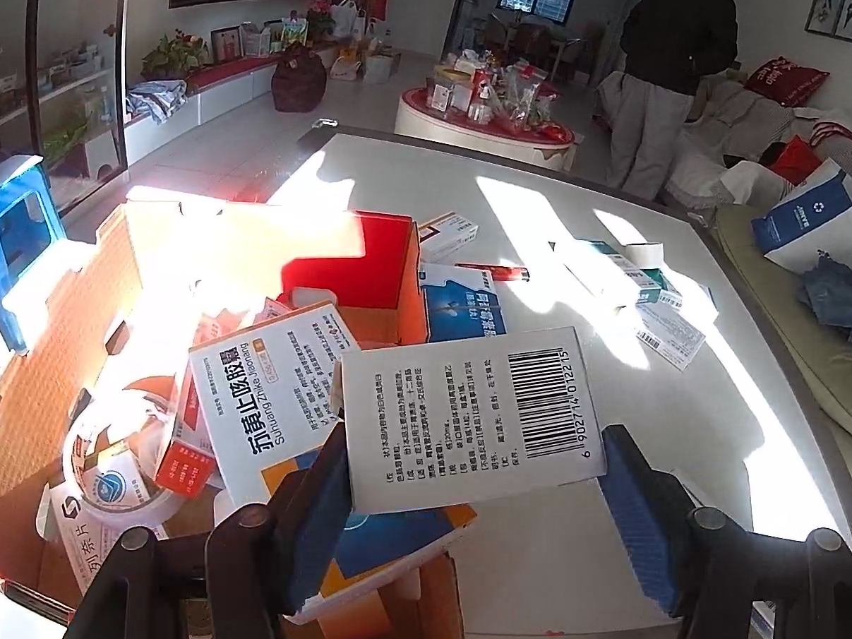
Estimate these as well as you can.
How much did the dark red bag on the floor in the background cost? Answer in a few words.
Can't tell from the photo.
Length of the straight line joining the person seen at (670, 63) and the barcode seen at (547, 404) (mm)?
1898
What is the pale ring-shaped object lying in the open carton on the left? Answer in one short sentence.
It looks like a roll of tape.
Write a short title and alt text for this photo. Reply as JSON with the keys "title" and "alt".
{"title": "Sorting boxes in a sunny living room", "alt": "A gripper holds a small white printed box above an open orange-red carton of packages on a sunlit table, with a person standing in the background."}
